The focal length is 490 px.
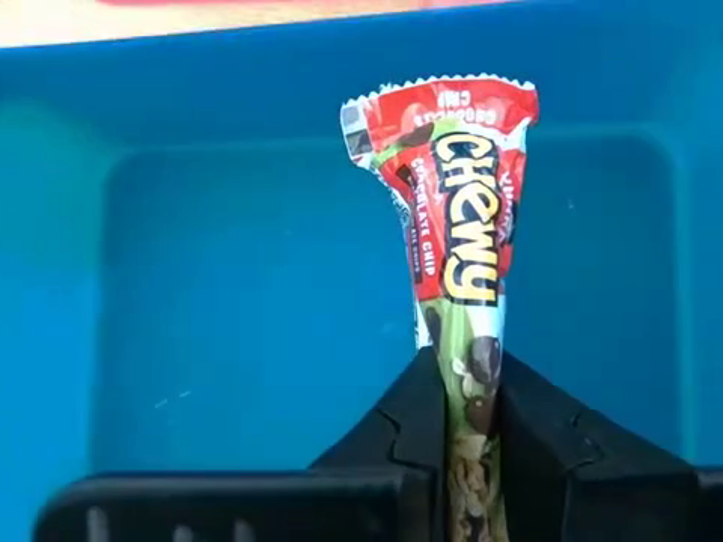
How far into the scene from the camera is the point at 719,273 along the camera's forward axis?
0.465ft

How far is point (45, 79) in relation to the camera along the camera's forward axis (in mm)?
163

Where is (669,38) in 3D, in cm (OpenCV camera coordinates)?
(8.0, -6.1, 11.9)

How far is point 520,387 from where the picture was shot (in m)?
0.080

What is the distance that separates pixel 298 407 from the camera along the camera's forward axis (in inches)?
7.39

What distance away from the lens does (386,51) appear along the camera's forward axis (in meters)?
0.137

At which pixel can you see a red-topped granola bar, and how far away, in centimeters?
[457,213], 9.0 centimeters

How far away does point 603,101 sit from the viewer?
0.152 metres

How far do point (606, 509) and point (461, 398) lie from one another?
1.48 inches

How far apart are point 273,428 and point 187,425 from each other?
0.036 metres

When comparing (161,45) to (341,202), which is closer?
(161,45)

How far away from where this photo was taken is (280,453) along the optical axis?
0.615 feet

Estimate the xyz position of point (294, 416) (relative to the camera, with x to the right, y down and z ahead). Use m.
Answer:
(-0.025, 0.055, 0.188)

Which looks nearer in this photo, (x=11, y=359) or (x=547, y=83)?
(x=547, y=83)

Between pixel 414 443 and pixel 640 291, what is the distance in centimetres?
13.3

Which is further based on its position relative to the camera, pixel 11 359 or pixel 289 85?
pixel 11 359

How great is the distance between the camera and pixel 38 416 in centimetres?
20.1

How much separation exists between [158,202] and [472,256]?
16.6cm
